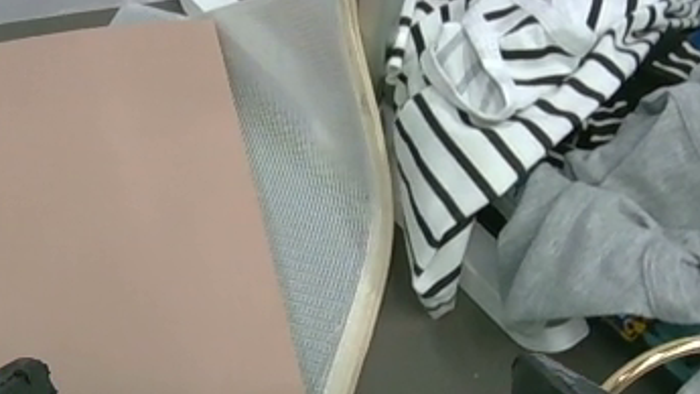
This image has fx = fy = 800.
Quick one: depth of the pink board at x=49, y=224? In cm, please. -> Maybe 45 cm.
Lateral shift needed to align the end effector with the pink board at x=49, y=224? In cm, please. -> Something like 13 cm to the left.
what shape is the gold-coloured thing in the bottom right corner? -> It's a curved arc, like part of a ring.
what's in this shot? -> A flat pinkish board lies over a mesh panel with a pale yellowish edge, next to a pile of clothes with a black-and-white striped garment and a grey one.
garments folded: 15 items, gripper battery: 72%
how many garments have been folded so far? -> 15 items have been folded.
